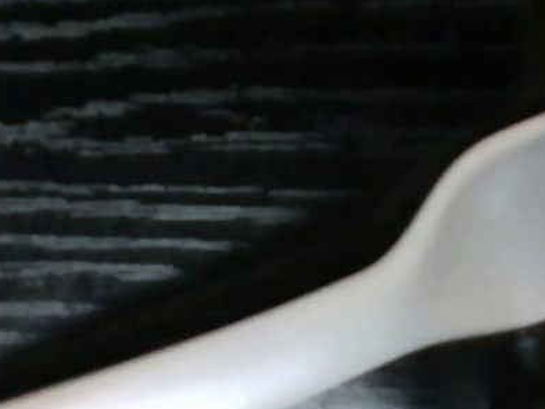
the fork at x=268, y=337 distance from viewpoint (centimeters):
11
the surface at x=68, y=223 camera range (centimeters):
11
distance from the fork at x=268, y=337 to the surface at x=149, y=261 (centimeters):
2
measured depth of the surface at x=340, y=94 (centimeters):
11
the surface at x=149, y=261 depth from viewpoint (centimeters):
11
